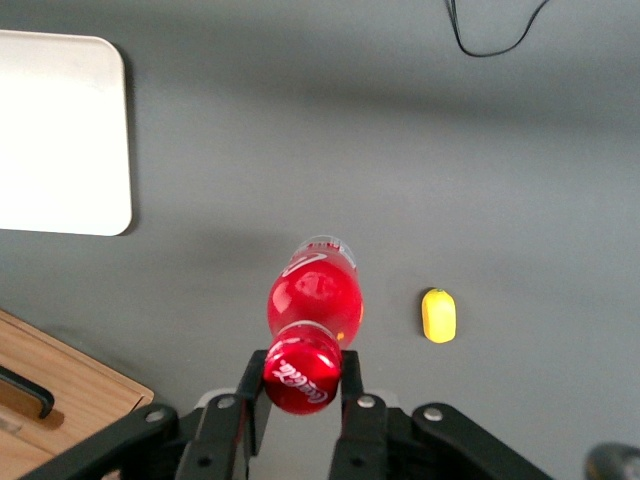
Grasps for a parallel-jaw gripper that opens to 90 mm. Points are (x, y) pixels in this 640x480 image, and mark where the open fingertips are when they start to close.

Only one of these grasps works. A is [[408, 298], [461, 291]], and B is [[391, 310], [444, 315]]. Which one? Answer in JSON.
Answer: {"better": "A", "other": "finger_hits_object"}

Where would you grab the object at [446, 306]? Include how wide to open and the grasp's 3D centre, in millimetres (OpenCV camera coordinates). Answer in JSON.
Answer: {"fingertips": [[409, 318], [461, 309]], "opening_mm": 79, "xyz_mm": [167, 111, 583]}

